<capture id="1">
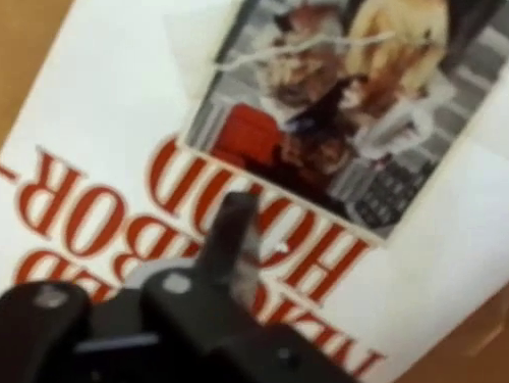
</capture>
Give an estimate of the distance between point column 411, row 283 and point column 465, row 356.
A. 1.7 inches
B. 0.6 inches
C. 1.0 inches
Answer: A
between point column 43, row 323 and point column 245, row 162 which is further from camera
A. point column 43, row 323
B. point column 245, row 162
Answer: B
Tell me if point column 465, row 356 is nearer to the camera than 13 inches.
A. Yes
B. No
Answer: A
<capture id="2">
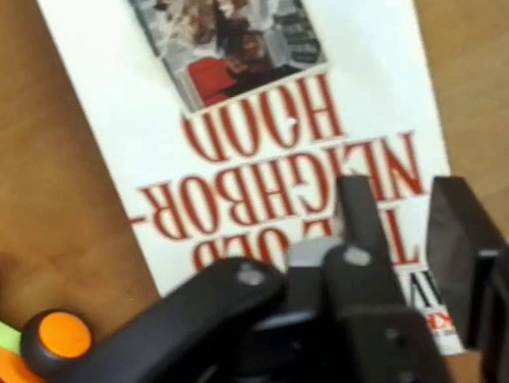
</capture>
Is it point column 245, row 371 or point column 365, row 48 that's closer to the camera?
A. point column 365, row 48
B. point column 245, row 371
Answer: B
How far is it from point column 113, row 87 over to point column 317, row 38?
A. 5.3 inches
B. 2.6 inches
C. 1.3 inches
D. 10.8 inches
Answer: B
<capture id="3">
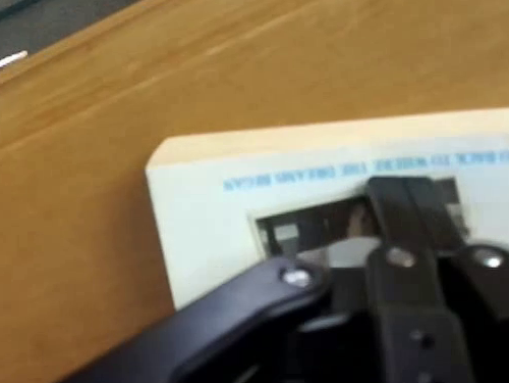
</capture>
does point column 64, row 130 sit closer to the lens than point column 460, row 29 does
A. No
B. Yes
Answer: A
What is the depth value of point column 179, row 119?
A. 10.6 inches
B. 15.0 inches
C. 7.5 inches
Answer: C
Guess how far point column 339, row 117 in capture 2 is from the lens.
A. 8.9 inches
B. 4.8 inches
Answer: A
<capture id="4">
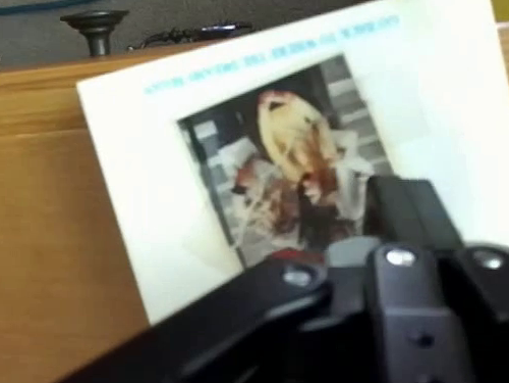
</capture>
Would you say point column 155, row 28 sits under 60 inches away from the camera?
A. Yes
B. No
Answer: A
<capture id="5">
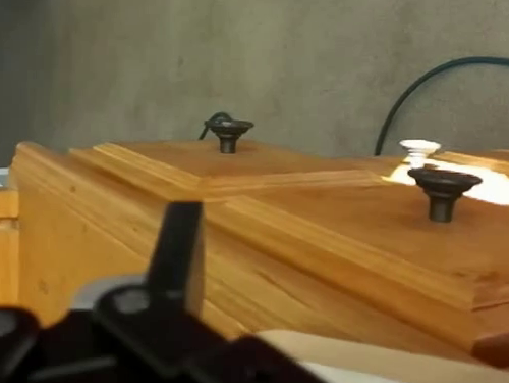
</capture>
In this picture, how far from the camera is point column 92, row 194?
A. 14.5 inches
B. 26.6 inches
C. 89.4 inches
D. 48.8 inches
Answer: A
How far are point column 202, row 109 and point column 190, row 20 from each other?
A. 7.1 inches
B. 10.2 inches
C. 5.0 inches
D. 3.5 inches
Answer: B
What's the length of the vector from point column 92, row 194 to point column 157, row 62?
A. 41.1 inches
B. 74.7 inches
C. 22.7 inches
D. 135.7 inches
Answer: B
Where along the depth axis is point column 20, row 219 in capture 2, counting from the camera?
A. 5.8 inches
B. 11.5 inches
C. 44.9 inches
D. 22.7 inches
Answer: B
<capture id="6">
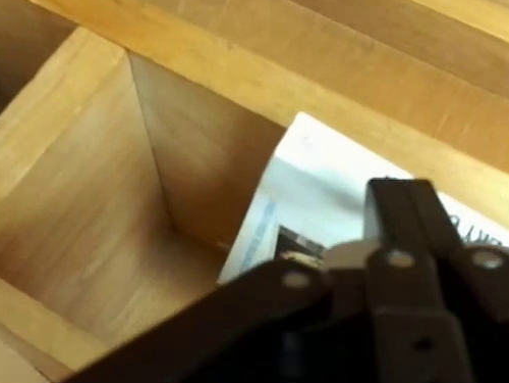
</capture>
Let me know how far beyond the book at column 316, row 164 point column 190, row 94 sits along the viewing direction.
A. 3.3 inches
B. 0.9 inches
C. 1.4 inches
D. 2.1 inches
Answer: C
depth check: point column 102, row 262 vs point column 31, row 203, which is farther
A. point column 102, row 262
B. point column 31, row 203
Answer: A
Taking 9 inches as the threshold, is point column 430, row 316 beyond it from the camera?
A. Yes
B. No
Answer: B
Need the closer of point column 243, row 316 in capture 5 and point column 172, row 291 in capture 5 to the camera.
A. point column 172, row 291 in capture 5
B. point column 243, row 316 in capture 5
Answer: A
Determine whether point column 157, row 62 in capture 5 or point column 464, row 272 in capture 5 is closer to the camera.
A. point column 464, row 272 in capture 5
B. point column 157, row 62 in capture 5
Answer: A
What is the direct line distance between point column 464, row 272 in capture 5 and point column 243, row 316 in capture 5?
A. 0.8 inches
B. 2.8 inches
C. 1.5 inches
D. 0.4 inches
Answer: B
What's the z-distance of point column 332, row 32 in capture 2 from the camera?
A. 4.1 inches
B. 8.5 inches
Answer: B
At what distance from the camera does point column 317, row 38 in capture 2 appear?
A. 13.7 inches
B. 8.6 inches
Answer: B
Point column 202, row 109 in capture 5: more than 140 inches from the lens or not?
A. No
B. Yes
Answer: A
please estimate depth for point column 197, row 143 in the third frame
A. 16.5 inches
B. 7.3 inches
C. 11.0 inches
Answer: B
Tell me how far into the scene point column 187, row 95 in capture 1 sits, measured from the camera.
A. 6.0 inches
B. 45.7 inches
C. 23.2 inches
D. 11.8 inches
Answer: A
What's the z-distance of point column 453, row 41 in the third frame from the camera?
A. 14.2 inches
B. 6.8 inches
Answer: B
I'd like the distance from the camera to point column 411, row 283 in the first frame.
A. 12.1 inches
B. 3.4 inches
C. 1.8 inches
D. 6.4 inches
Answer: D
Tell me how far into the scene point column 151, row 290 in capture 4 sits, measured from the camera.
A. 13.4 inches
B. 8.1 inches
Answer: B
